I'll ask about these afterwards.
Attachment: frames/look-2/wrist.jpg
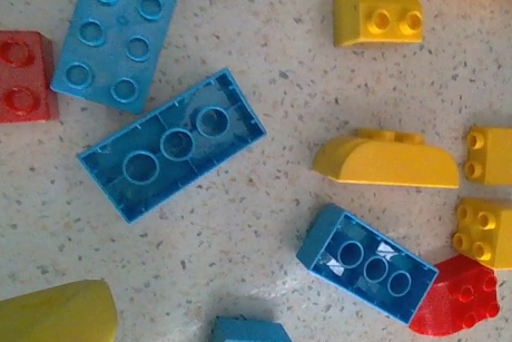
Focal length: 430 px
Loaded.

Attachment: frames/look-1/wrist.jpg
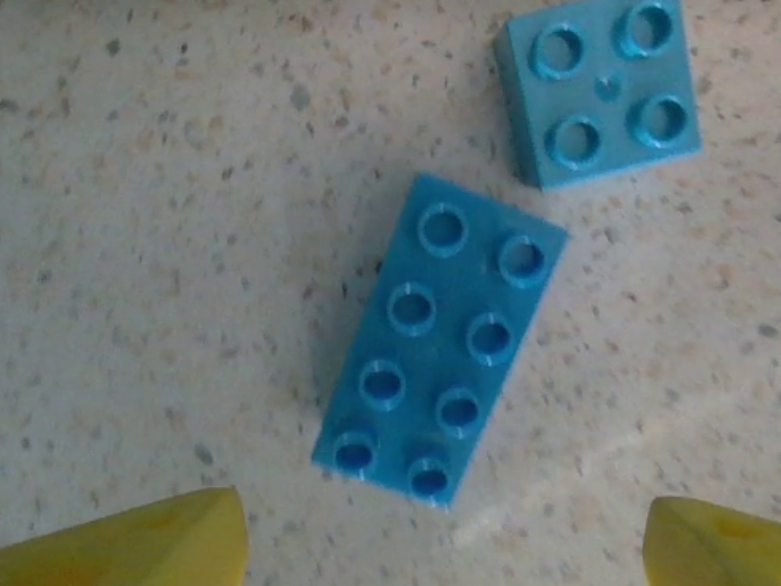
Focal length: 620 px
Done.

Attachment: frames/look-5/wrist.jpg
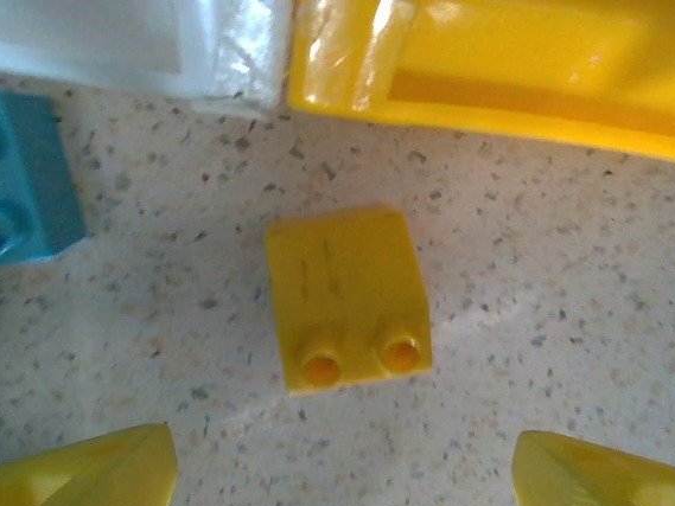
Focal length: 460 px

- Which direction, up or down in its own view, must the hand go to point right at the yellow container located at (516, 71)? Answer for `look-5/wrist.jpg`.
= up
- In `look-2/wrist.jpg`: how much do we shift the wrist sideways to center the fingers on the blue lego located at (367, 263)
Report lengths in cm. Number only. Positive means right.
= +1.9
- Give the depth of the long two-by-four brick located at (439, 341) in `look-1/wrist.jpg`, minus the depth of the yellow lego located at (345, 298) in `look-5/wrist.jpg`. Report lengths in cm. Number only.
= 2.7
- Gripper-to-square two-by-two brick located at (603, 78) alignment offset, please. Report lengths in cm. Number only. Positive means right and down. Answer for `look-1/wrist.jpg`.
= (+2.8, -5.8)
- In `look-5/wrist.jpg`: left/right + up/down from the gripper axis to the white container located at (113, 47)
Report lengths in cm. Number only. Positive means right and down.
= (-3.4, -7.3)
